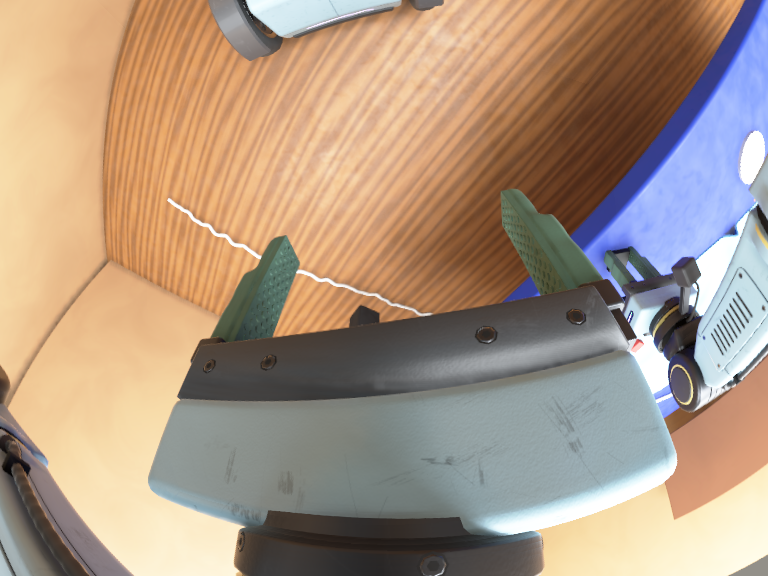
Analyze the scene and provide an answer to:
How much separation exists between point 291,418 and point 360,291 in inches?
54.38

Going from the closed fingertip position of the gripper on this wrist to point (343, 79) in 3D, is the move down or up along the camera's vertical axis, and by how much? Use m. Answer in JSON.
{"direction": "up", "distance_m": 0.665}

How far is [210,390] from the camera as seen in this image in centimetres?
6.5

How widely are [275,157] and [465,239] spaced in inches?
33.09

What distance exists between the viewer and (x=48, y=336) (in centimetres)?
86.2

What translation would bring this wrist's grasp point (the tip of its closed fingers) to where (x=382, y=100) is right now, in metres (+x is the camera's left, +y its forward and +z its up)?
(0.010, 0.734, 0.603)

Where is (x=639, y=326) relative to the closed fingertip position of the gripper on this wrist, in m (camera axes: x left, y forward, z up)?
(-0.291, 0.110, -0.075)

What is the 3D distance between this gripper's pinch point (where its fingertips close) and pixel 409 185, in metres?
1.013

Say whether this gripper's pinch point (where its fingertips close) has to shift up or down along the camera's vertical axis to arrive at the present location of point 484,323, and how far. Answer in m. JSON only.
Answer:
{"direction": "down", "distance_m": 0.038}

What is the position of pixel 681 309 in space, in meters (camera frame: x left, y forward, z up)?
(-0.318, 0.210, -0.023)

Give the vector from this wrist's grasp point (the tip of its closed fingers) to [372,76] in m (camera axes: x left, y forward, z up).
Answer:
(0.043, 0.678, 0.669)

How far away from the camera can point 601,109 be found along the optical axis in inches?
31.77

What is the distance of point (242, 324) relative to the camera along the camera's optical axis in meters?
0.105

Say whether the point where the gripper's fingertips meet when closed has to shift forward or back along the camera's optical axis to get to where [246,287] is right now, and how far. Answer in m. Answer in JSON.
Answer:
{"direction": "back", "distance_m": 0.028}

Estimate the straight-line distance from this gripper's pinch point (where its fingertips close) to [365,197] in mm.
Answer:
1035

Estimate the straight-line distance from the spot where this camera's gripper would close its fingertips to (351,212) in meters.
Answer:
1.069

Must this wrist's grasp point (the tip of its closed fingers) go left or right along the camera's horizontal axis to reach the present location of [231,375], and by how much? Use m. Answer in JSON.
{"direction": "left", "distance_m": 0.043}

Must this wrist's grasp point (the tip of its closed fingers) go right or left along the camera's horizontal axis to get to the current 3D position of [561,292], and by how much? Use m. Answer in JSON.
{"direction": "right", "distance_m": 0.036}

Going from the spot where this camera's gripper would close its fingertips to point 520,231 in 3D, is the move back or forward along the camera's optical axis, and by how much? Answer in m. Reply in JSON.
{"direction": "back", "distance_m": 0.036}

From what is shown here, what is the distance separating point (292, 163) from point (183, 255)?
0.808 meters
